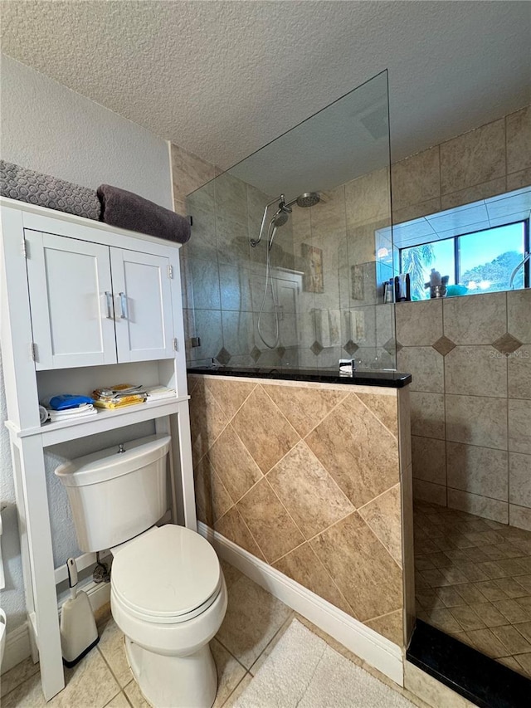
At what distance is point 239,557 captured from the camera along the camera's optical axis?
1.46 metres

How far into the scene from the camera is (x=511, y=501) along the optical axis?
162 cm

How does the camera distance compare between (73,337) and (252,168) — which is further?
(252,168)

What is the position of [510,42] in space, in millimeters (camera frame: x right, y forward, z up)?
(1033, 1189, 1311)

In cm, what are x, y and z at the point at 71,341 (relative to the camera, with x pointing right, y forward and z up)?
(-73, 106, 5)

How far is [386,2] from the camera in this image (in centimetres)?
101

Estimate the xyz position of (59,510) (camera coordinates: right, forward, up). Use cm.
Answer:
(-92, 125, -70)

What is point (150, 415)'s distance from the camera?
1.29m

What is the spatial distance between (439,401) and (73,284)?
2.10m

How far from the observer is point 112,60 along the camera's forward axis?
116cm

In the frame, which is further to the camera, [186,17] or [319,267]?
[319,267]

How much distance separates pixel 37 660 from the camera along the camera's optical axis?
110 centimetres

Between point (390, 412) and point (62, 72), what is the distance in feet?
6.25

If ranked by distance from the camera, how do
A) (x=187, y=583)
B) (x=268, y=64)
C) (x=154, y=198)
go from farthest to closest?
(x=154, y=198) → (x=268, y=64) → (x=187, y=583)

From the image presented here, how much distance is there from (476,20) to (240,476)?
2149 mm

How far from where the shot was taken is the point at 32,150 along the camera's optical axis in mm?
1182

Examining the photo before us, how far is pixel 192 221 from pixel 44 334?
1.13 meters

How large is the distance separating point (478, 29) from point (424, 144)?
0.68 m

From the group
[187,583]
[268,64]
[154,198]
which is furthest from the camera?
[154,198]

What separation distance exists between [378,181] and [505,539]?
2026 millimetres

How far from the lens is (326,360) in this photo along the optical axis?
160 centimetres

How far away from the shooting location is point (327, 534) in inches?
43.9
